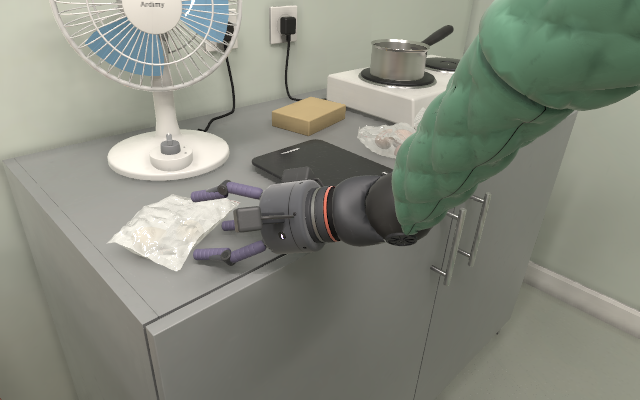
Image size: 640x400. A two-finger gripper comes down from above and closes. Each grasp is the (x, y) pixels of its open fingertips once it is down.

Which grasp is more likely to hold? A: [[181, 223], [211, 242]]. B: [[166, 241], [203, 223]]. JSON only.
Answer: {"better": "A", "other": "blocked"}

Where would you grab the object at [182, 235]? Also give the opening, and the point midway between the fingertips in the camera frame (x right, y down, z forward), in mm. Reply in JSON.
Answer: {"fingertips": [[173, 224], [205, 247]], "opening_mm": 74, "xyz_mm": [-173, 47, 597]}

